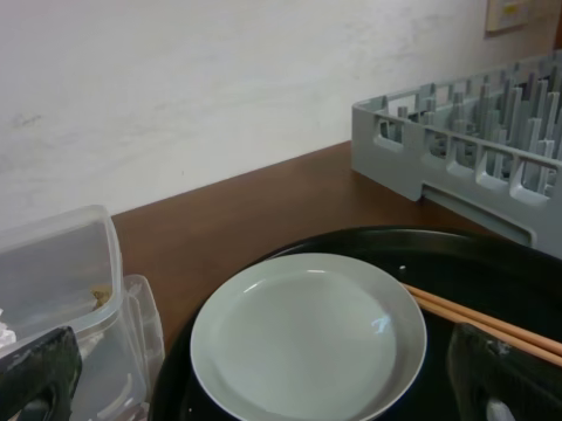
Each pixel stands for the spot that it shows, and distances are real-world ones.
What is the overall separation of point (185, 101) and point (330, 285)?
0.377 metres

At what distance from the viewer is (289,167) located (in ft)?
2.204

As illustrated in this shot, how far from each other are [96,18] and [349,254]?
445 millimetres

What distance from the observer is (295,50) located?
637 millimetres

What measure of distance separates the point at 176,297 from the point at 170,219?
0.186 metres

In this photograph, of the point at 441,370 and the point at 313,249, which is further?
the point at 313,249

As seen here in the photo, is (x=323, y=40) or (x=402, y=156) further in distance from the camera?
(x=323, y=40)

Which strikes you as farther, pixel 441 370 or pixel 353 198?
pixel 353 198

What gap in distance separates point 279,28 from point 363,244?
1.288 ft

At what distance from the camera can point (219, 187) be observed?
63.4 centimetres

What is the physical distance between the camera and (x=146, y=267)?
45.4 cm

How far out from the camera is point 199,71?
1.893 feet

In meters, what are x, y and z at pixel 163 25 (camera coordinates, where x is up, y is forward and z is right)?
(0.263, 0.531, -0.167)

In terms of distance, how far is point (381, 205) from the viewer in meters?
0.512

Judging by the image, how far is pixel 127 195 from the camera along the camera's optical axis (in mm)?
594

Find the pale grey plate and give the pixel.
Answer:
(307, 333)

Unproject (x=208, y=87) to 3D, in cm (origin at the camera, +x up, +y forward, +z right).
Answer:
(19.4, 59.2, -11.4)

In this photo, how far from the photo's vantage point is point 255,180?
639 millimetres
